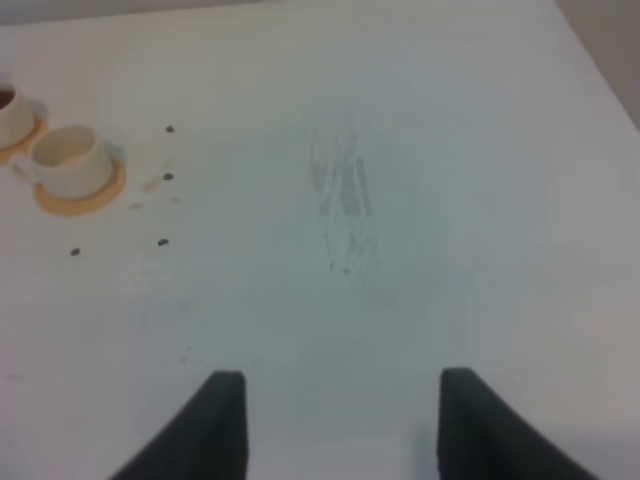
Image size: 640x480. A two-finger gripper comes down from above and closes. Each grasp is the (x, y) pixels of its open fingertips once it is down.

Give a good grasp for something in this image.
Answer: [[25, 192], [122, 155]]

